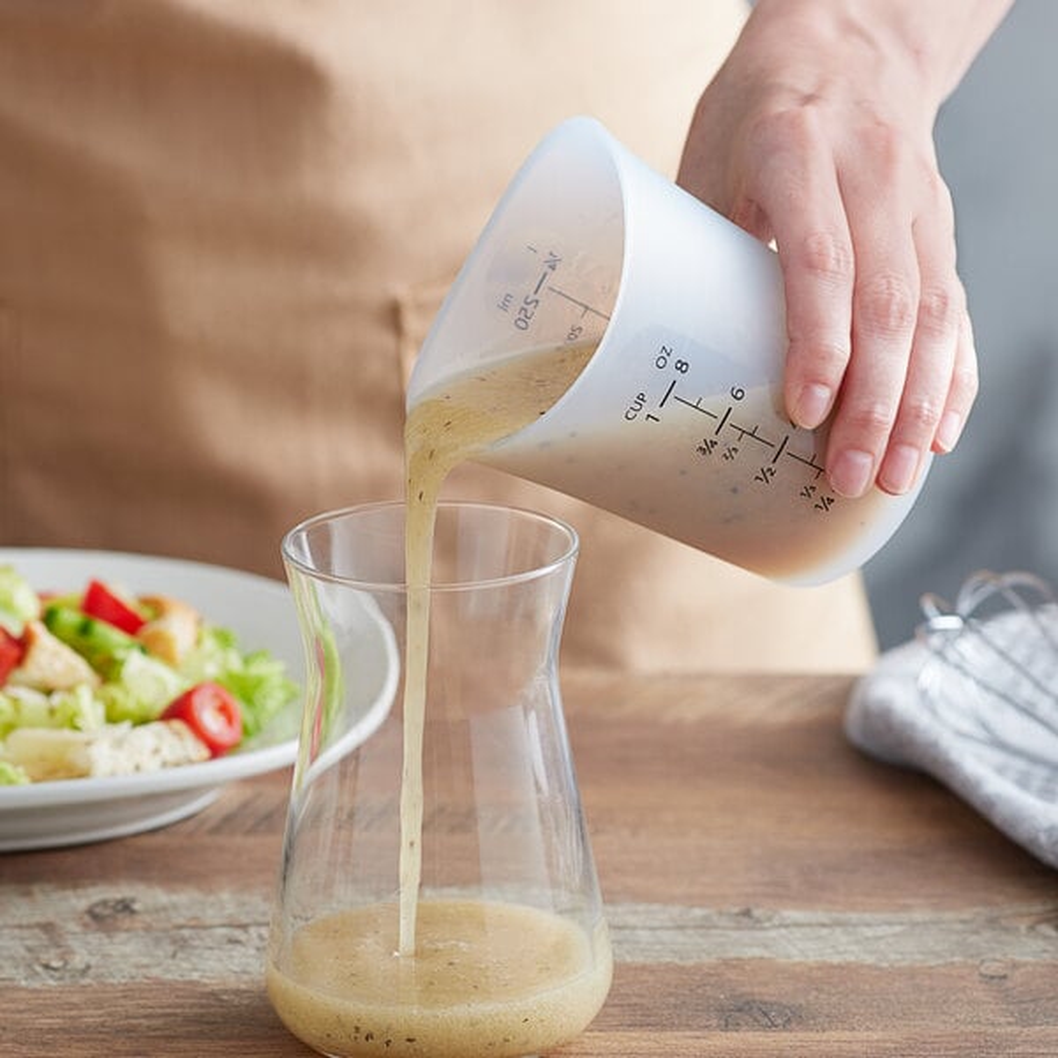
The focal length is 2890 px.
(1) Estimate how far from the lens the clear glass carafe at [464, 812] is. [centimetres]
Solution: 71 cm
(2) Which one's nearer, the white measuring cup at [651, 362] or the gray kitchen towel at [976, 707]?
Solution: the white measuring cup
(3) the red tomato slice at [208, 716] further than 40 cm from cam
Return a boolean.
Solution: true
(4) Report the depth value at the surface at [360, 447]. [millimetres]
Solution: 1061 mm
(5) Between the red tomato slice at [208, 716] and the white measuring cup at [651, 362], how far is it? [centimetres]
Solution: 24 cm
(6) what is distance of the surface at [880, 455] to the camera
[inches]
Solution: 29 in
